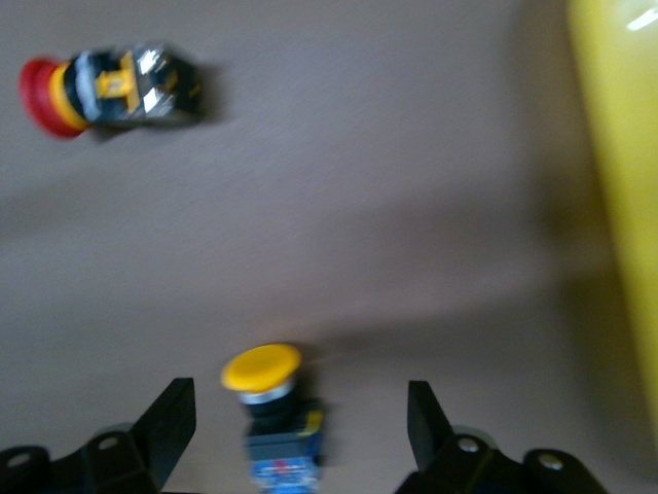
- depth reading for the surface at 174,56: 181 mm
- the surface at 77,62 or the surface at 421,386 nearer camera: The surface at 421,386
- point-to-point distance the surface at 100,445–the surface at 421,386: 101 mm
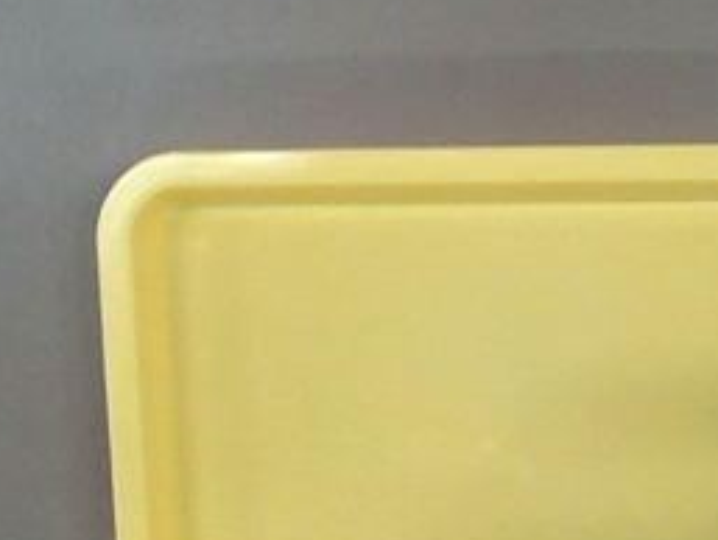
- depth reading for the surface at 110,451: 503 mm
- point-to-point distance the surface at 110,451–the surface at 99,104: 157 mm
